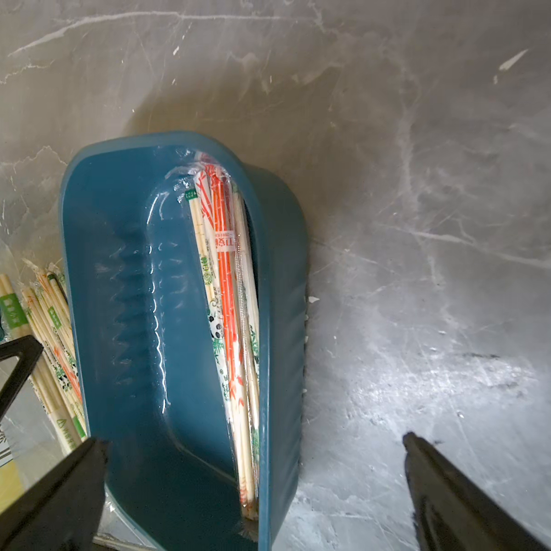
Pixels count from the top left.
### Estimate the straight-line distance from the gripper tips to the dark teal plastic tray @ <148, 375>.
My estimate: 0.197 m.

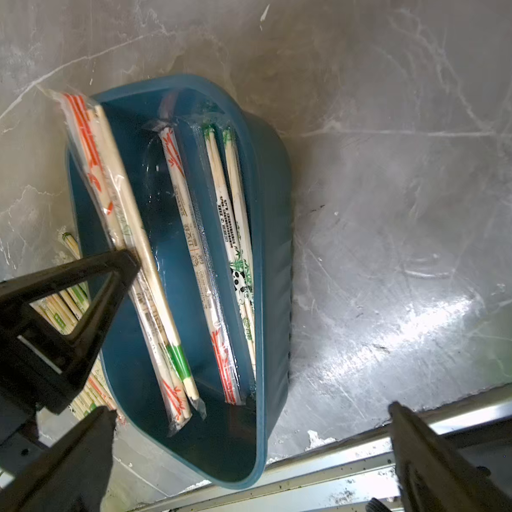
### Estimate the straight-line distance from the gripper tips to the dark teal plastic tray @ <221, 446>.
My estimate: 0.160 m.

